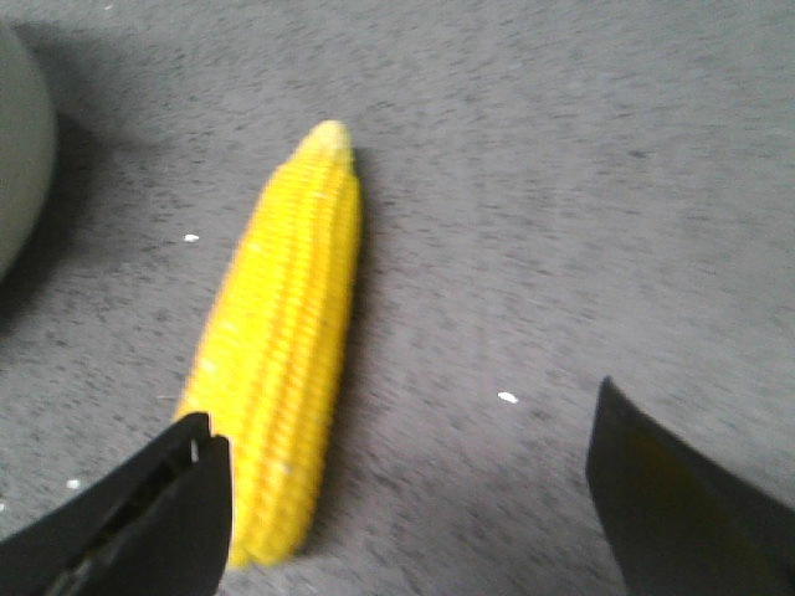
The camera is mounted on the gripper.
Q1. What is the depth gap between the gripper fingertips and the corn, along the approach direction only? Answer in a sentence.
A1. Along the tool axis, the corn sits beyond the tool tip by 8.1 cm.

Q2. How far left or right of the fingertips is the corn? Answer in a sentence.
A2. In the left-right direction, the corn is displaced from the claw by 4.7 cm left.

